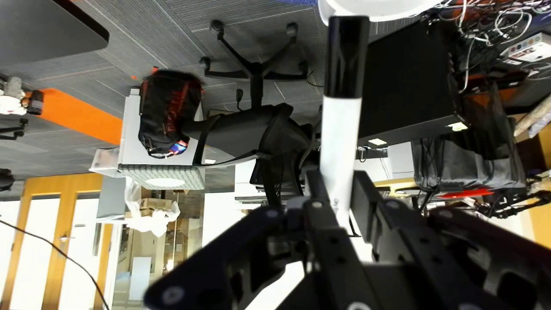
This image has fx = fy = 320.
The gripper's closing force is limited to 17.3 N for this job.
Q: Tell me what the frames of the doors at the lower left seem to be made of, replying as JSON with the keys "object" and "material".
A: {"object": "door frames", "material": "wood"}
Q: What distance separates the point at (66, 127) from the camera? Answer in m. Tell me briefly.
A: It's roughly 2.88 metres from the lens.
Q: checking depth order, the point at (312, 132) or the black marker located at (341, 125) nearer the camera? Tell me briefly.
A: The black marker located at (341, 125) is the nearer one.
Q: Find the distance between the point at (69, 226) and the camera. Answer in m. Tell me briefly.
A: Close to 4.75 metres.
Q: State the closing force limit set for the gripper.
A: The gripper's closing force limit is 17.3 N.
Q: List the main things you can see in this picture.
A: A black-and-white marker-like object, black gripper parts, an office chair, a dark bag, a tangle of cables, a grey floor and wood-framed doors are in view.
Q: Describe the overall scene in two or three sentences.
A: The view is tilted and shows a cluttered indoor workspace with a grey floor, an office chair, bags and many loose cables. In the foreground, black gripper parts are at the bottom, with a white object with a black end upright between them. Wood-framed doors and cardboard boxes appear toward the lower left.
